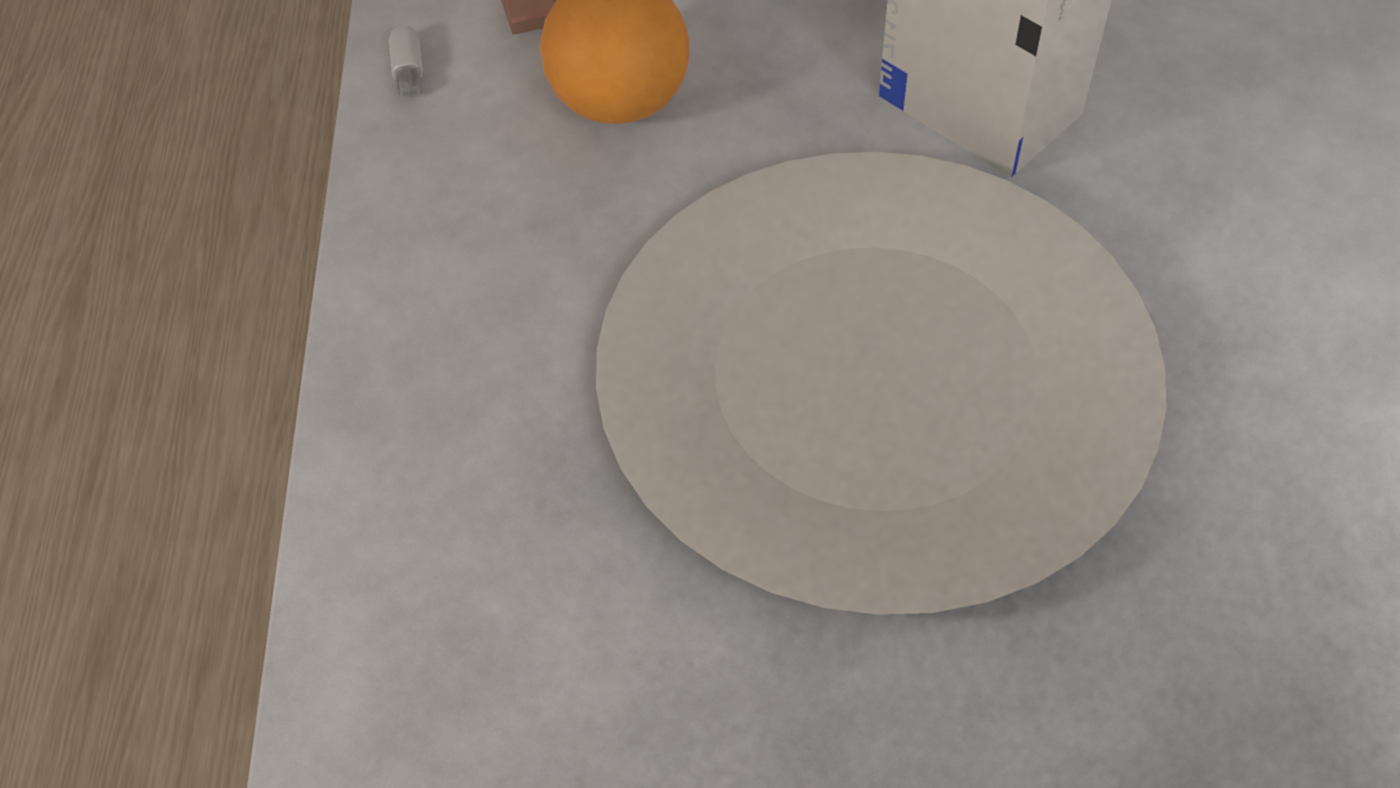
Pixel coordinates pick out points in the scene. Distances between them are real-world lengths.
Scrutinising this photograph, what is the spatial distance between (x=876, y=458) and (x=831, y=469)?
22 mm

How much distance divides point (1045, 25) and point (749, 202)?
0.170 meters

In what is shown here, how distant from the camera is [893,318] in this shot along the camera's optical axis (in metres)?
0.718

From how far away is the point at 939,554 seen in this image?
63.4 centimetres

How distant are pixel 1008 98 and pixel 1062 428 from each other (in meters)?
0.177

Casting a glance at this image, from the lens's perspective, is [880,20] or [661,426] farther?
[880,20]

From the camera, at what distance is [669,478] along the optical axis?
65.9 cm

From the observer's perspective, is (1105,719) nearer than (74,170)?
Yes

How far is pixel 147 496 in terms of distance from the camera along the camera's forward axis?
4.727 feet

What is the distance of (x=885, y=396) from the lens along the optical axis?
691 mm

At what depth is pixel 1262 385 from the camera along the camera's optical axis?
69.3 cm

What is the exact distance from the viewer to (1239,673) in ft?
2.004

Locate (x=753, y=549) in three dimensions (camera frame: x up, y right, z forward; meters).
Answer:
(-0.068, 0.023, 0.637)

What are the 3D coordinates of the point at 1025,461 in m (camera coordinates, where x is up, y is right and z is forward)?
(-0.031, 0.149, 0.666)

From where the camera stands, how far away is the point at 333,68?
1782mm

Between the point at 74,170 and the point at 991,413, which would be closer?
the point at 991,413

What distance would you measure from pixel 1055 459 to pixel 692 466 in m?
0.166
